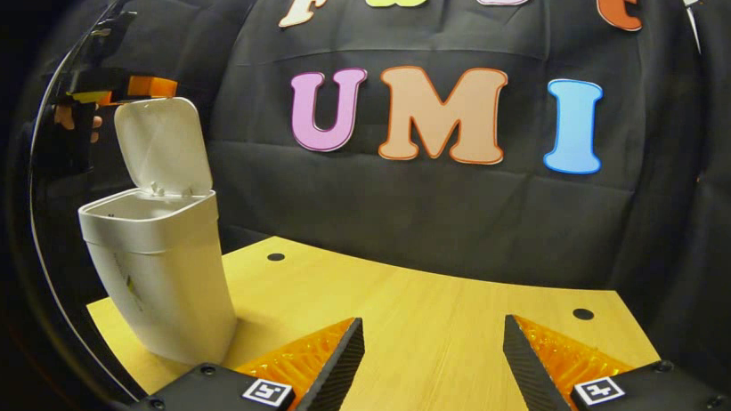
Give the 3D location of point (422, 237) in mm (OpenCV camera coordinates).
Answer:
(164, 106, 834)

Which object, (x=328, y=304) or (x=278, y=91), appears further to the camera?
(x=278, y=91)

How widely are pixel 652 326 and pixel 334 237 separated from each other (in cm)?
116.0

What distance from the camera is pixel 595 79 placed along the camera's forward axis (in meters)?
0.54

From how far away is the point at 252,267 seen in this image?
72.6 cm

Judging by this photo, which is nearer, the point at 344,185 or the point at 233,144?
the point at 344,185

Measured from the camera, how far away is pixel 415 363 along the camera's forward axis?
0.39m

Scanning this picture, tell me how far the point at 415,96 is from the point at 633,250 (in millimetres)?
818

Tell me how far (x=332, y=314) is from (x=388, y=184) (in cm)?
46.7

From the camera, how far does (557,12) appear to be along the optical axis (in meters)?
0.55

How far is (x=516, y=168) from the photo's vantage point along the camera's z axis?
68.8cm

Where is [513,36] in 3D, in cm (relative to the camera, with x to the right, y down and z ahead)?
(38.8, -57.1, 63.6)

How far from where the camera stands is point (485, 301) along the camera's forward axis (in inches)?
23.12

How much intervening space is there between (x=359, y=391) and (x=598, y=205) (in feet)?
2.44

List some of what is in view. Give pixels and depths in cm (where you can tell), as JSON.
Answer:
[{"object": "white desktop bin", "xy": [161, 286]}, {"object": "wooden table", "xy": [436, 295], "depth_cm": 62.3}]

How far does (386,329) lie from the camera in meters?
0.49

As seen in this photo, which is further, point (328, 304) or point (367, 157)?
point (367, 157)

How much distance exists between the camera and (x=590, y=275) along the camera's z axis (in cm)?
62.6
